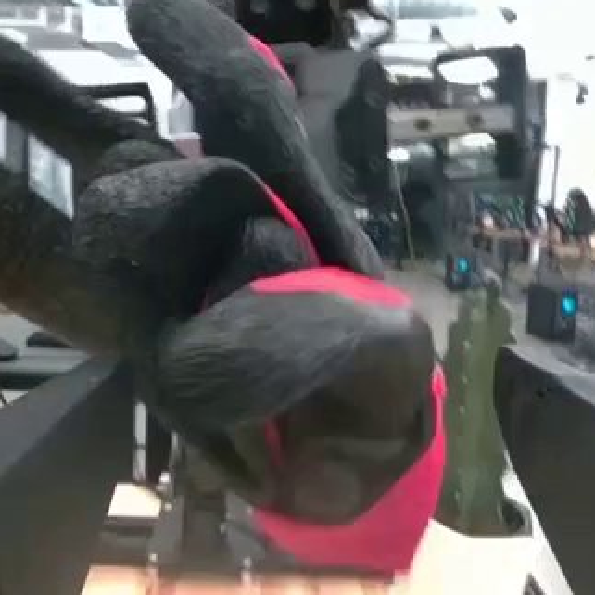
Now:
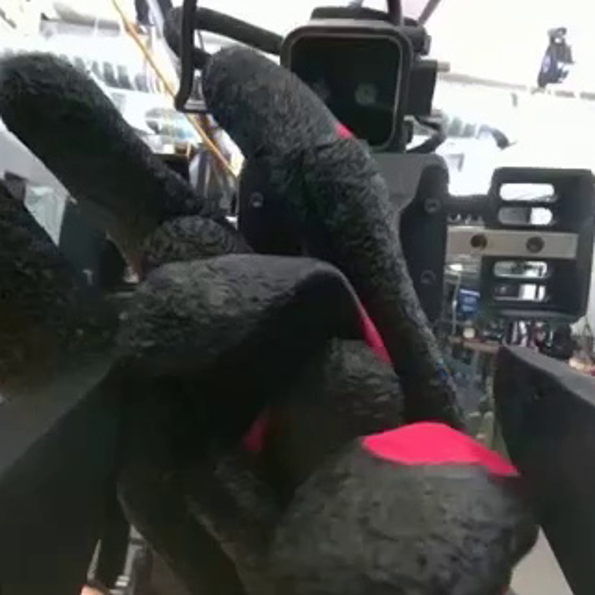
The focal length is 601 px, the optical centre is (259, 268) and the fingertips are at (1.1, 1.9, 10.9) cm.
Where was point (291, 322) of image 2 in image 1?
[203, 208]
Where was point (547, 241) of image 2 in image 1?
[485, 116]
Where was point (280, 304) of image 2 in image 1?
[187, 194]
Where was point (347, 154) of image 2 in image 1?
[249, 65]
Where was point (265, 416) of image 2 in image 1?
[210, 293]
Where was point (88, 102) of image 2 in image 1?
[19, 62]
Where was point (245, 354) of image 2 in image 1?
[170, 237]
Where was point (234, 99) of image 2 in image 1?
[152, 32]
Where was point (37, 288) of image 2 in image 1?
[16, 218]
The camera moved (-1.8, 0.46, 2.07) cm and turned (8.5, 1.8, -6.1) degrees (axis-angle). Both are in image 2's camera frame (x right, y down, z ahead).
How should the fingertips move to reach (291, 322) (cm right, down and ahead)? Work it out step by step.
Match in image 1: (203, 208)
Lens distortion: small
Corrected for the turn = (203, 208) rotated by (-8.5, -1.8, 6.1) degrees = (186, 291)
Parallax in x = 186 - 291 = -105 px
Pixels from centre = 186 - 259 = -73 px
Depth = (focal length × move right - pixels from centre × move ahead) / parallax = (601 × (-1.8) - (-73) × 2.07) / (-105) = (-1081.8 - (-151.11)) / (-105) = -930.69 / (-105) = 8.9 cm
Right of the camera = (x - centre x) × depth / focal length = (291 - 259) × 8.9 / 601 = 0.5 cm
Down from the camera = (y - centre y) × depth / focal length = (322 - 268) × 8.9 / 601 = 0.8 cm
From the fingertips = (right, down, depth) - fingertips = (0.5, 0.8, 8.9) - (1.1, 1.9, 10.9) = (-0.6, -1.1, -2.0) cm
Between the fingers? maybe
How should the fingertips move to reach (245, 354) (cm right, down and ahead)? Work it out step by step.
Match in image 1: (170, 237)
Lens distortion: small
Corrected for the turn = (170, 237) rotated by (-8.5, -1.8, 6.1) degrees = (149, 316)
Parallax in x = 149 - 245 = -96 px
Pixels from centre = 149 - 259 = -110 px
Depth = (focal length × move right - pixels from centre × move ahead) / parallax = (601 × (-1.8) - (-110) × 2.07) / (-96) = (-1081.8 - (-227.7)) / (-96) = -854.1 / (-96) = 8.9 cm
Right of the camera = (x - centre x) × depth / focal length = (245 - 259) × 8.9 / 601 = -0.2 cm
Down from the camera = (y - centre y) × depth / focal length = (354 - 268) × 8.9 / 601 = 1.3 cm
From the fingertips = (right, down, depth) - fingertips = (-0.2, 1.3, 8.9) - (1.1, 1.9, 10.9) = (-1.3, -0.6, -2.0) cm
Between the fingers? maybe
